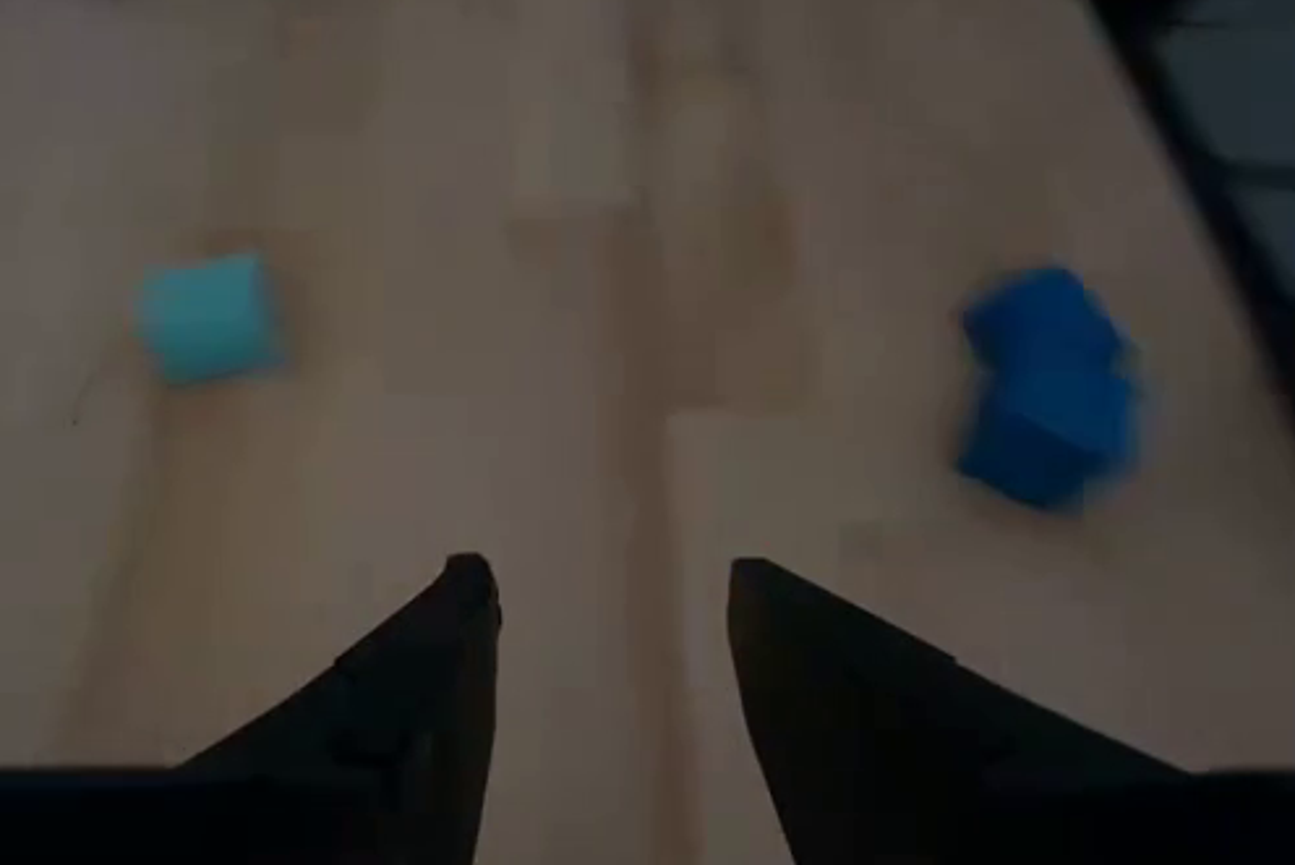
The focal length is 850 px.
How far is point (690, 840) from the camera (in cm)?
18.1
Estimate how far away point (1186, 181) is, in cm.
30.3
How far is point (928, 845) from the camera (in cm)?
6.3
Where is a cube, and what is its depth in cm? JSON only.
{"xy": [1053, 432], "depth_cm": 20.6}
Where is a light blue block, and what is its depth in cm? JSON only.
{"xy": [207, 301], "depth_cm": 22.2}
